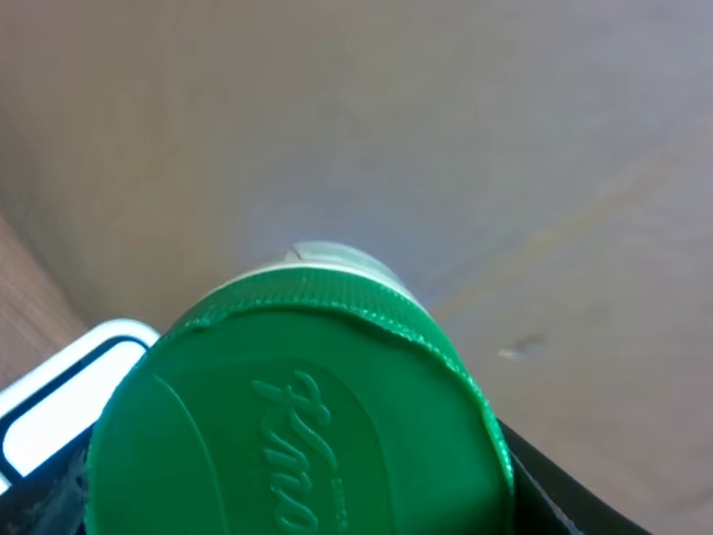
> Who is nearer to the camera, the surface at (284, 433) or the surface at (388, 167)?
The surface at (284, 433).
> The surface at (263, 73) and the surface at (317, 449): which one is nearer to the camera?
The surface at (317, 449).
> Depth reading at the surface at (251, 88)?
Roughly 246 millimeters.
> Can you tell how far the surface at (312, 196) is from the camera?
Roughly 249 millimeters.
> Is the surface at (28, 293) less than 200 millimeters away from where the picture was taken? Return a boolean.
False
